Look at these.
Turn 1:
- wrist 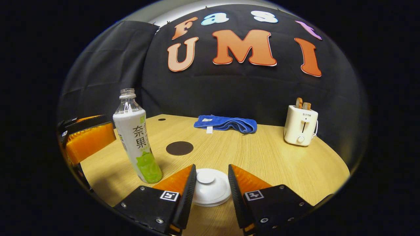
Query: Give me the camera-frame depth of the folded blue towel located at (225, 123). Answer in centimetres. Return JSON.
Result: {"value_cm": 52.6}
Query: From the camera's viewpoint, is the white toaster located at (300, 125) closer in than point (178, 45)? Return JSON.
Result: {"value": true}
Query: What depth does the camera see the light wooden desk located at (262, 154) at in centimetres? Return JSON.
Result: {"value_cm": 29.1}
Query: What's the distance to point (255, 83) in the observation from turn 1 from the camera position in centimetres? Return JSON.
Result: {"value_cm": 48.8}
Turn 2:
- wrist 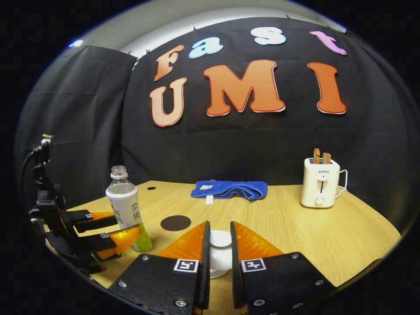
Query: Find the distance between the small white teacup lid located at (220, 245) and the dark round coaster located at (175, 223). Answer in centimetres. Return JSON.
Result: {"value_cm": 33.0}
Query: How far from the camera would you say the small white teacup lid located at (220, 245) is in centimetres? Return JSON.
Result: {"value_cm": 10.1}
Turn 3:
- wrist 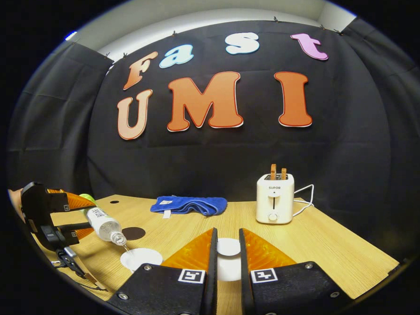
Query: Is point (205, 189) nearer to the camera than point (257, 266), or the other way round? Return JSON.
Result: {"value": "point (257, 266)"}
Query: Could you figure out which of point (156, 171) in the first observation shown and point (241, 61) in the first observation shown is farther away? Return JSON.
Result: {"value": "point (241, 61) in the first observation shown"}
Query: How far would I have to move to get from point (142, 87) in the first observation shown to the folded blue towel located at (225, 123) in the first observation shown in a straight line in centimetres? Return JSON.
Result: {"value_cm": 90.7}
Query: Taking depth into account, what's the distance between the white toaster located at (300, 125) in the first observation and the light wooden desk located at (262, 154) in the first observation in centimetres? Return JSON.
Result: {"value_cm": 19.1}
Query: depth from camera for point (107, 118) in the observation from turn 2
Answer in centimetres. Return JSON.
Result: {"value_cm": 80.0}
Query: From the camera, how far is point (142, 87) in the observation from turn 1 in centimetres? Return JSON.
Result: {"value_cm": 83.0}
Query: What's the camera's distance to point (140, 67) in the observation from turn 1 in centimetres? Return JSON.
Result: {"value_cm": 73.1}
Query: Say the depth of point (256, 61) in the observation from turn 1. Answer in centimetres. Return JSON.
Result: {"value_cm": 43.5}
